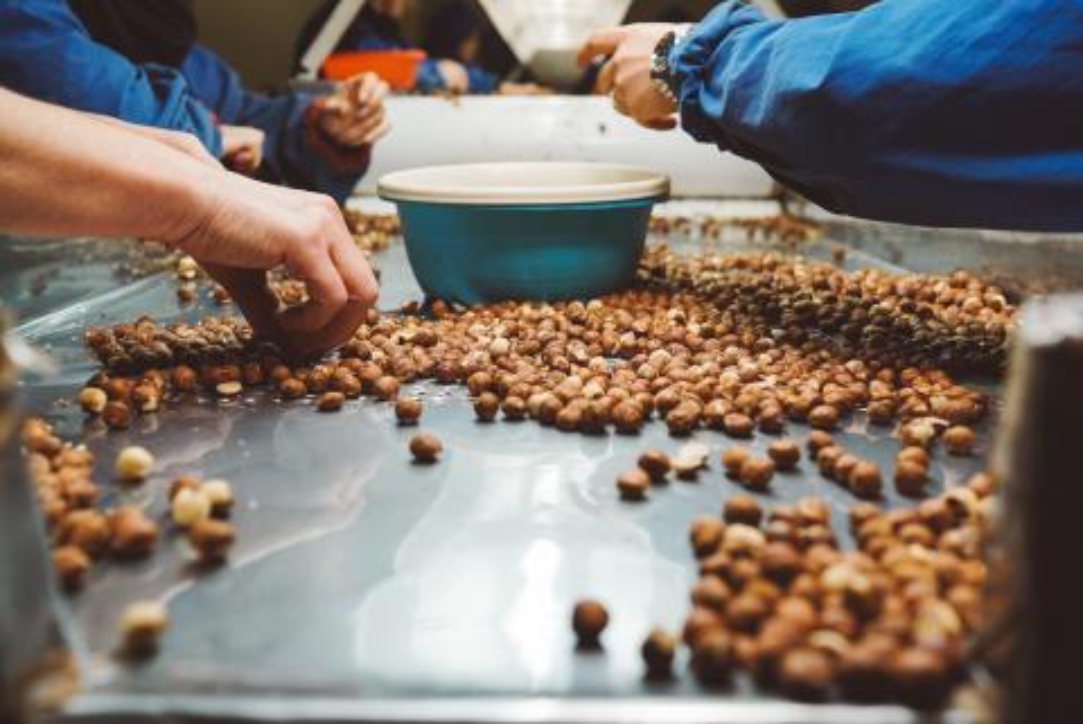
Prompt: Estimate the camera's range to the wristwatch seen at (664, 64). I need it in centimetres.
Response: Around 125.3 cm.

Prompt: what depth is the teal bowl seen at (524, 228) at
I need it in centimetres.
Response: Approximately 125.0 cm.

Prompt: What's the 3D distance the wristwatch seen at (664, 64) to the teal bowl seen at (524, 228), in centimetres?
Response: approx 19.0 cm

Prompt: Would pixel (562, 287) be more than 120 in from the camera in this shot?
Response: nope

